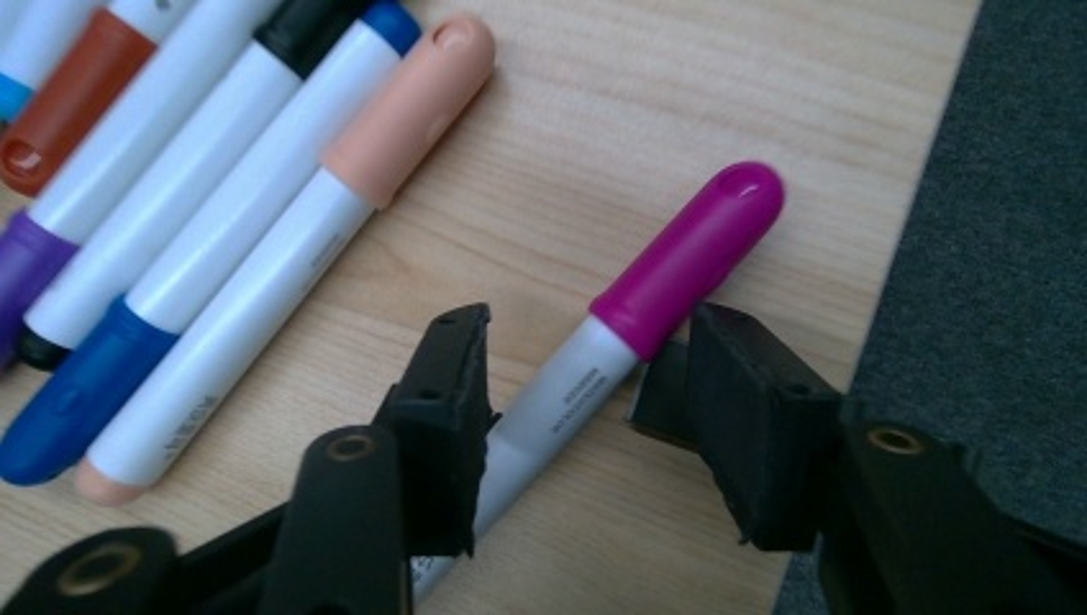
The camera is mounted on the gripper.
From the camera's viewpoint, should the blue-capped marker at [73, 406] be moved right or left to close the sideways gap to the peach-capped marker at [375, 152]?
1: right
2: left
1
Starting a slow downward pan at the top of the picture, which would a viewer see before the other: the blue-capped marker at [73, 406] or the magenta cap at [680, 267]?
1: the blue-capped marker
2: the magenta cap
2
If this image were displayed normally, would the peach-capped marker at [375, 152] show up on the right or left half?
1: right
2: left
2
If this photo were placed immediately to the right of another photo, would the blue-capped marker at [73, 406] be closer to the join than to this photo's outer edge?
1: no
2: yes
2
